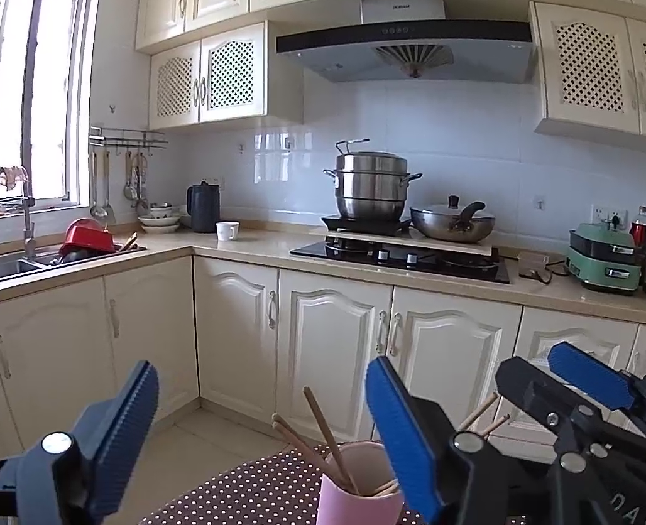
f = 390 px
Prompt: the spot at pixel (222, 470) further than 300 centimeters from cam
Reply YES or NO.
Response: NO

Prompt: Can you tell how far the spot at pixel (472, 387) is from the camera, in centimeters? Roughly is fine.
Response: 113

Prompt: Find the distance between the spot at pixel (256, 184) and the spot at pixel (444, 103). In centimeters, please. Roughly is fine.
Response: 107

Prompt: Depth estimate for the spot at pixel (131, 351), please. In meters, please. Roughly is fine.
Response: 1.26

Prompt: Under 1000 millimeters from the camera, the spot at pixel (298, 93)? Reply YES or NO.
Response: NO

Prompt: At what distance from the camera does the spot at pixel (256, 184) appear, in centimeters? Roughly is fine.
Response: 204

